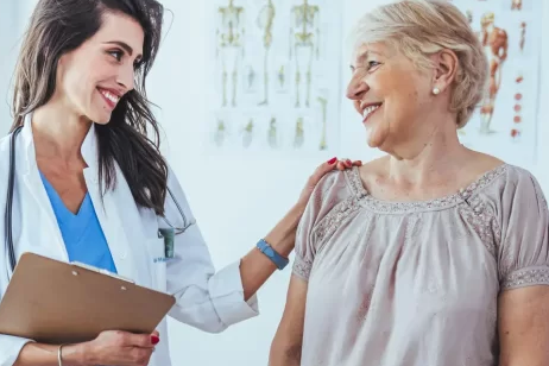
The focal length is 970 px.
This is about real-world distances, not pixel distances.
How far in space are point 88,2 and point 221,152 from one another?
5.12 feet

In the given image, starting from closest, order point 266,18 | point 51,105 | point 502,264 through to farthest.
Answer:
point 502,264
point 51,105
point 266,18

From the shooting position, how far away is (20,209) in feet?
5.64

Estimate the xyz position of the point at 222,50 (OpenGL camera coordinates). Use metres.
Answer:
(-0.18, 0.45, -3.32)

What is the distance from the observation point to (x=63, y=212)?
5.82 ft

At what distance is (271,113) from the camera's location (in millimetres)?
3281

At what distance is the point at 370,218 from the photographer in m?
1.48

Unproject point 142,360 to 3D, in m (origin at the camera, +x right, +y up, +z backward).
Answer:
(-0.22, -0.30, -1.62)

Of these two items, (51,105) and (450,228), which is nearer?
(450,228)

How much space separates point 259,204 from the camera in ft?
10.8

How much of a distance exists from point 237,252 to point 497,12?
1155mm

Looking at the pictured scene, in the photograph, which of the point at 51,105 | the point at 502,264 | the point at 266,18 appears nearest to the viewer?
the point at 502,264

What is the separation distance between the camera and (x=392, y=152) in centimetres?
152

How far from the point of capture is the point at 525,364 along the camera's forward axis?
1.38m

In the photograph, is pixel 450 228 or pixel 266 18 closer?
pixel 450 228

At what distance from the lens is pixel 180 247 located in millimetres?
2012

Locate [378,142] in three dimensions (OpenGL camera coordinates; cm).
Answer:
(16, 6, -152)

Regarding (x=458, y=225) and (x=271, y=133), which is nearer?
(x=458, y=225)

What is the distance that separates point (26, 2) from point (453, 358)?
2.46m

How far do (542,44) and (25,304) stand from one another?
205 cm

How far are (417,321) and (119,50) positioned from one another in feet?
2.60

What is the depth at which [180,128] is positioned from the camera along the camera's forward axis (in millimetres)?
3368

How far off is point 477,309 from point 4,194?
848mm
